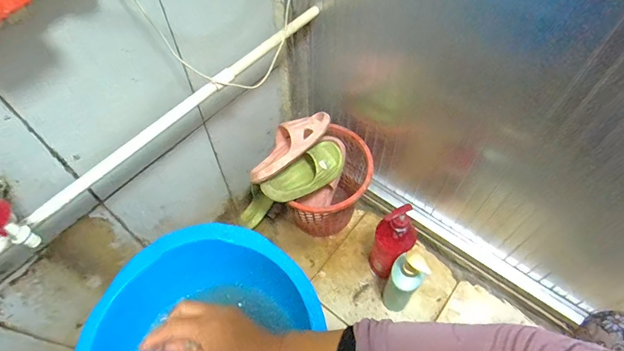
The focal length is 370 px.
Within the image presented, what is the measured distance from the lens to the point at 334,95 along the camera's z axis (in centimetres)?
92.7

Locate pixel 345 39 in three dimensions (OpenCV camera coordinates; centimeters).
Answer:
(7.3, -29.5, 79.1)

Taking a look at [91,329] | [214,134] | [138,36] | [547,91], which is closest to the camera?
[91,329]

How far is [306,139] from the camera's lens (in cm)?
81.4

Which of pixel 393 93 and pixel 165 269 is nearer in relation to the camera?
pixel 165 269

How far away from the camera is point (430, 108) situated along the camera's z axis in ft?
2.780

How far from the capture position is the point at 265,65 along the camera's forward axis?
0.728 metres

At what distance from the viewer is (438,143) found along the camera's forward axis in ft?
2.902

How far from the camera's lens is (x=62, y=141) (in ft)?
1.803

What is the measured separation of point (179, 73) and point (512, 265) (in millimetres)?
859

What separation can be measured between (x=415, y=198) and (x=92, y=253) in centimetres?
76.4

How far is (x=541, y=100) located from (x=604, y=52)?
178 mm

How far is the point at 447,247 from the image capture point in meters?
0.955

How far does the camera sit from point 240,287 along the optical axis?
627 mm

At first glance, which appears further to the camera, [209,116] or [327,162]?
[327,162]

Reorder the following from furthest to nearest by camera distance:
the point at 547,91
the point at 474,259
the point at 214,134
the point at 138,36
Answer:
the point at 474,259 > the point at 214,134 > the point at 547,91 > the point at 138,36

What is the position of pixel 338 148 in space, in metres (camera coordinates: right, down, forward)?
(0.067, -0.068, 0.923)

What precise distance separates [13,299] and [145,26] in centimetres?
51.9

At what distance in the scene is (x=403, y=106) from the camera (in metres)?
0.858

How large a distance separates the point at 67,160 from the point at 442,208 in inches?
32.74

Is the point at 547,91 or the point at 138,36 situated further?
the point at 547,91

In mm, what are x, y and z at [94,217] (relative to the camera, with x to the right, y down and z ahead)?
(-407, 79, 679)

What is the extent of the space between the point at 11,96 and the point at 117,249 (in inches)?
15.45
